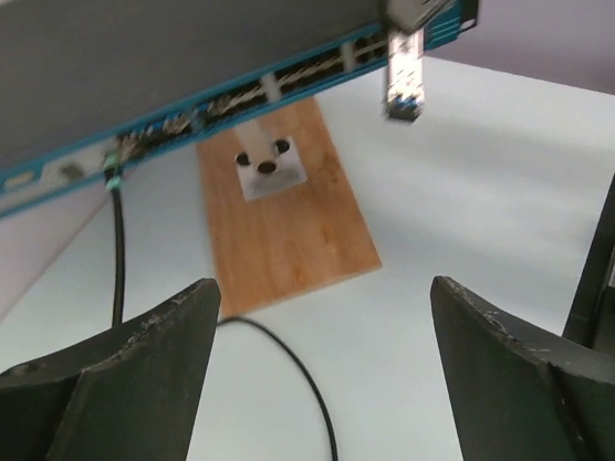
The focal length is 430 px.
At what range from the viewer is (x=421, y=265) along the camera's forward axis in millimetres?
560

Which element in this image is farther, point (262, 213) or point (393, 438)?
point (262, 213)

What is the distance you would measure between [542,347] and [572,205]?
22.36 inches

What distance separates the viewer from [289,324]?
0.555 meters

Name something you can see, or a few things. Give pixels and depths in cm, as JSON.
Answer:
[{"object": "small white fixture", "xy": [267, 168], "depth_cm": 62.0}]

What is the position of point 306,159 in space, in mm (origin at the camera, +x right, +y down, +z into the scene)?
(0, -111, 682)

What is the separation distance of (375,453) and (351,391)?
0.070 m

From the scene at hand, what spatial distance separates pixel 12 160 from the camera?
1.148 ft

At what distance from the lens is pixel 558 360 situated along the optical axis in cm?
7.5

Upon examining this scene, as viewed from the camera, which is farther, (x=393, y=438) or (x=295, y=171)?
(x=295, y=171)

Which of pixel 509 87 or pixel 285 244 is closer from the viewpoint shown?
pixel 285 244

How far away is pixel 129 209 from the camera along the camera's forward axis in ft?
2.341

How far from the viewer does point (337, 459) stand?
0.462 meters

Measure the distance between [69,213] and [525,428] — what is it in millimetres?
738

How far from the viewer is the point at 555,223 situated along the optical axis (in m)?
0.549

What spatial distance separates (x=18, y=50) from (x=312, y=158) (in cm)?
38.5

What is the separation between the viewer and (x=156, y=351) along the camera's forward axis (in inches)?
3.86

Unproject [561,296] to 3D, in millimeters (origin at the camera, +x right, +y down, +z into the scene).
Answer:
(306, 80, 501)
